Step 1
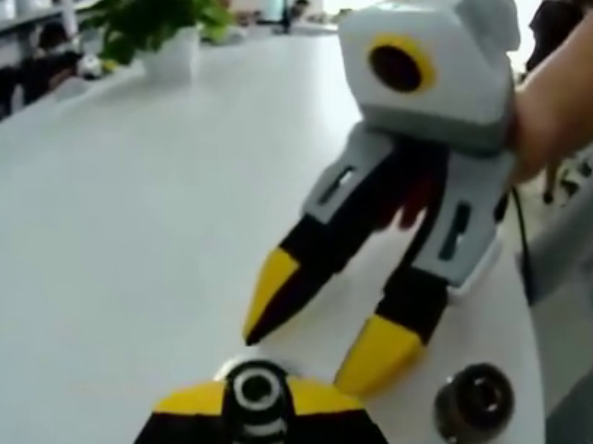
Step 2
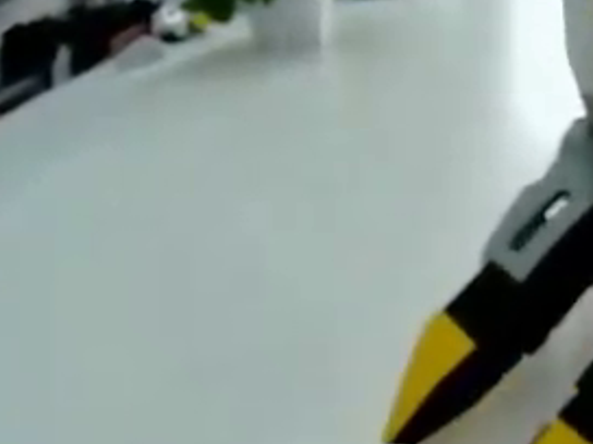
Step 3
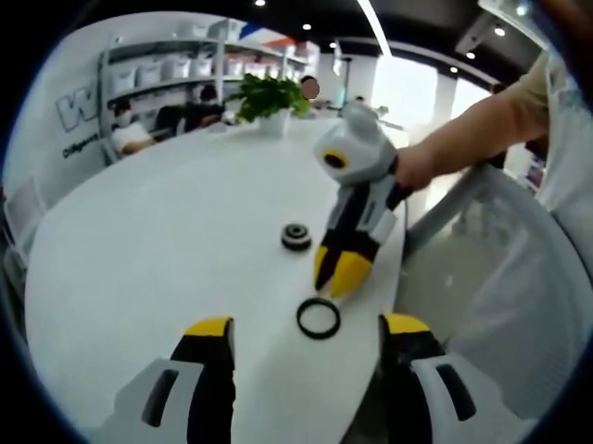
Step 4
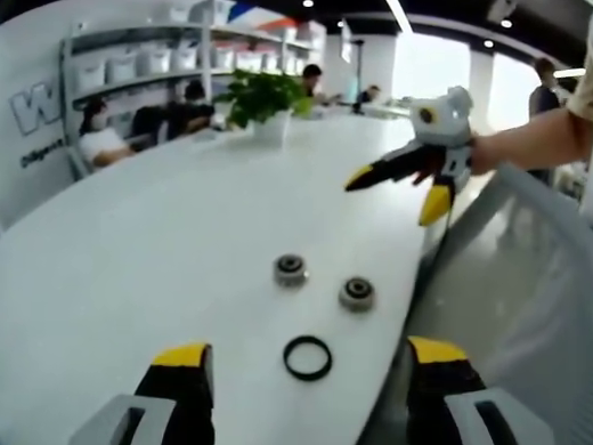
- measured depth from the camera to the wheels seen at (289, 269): 286 mm.
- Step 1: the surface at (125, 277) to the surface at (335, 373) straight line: 145 mm.
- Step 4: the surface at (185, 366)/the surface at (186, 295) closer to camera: The surface at (185, 366).
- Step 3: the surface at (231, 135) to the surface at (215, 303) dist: 864 mm.
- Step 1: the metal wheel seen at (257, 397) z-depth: 113 mm.
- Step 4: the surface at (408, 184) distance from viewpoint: 568 mm.
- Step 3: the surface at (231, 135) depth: 831 mm.
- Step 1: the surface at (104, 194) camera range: 258 mm.
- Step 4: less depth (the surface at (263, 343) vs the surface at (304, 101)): The surface at (263, 343).
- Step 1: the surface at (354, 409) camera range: 78 mm.
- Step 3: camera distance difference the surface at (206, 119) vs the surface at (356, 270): 1398 mm.
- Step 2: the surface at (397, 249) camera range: 236 mm.
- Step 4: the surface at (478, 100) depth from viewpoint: 3552 mm.
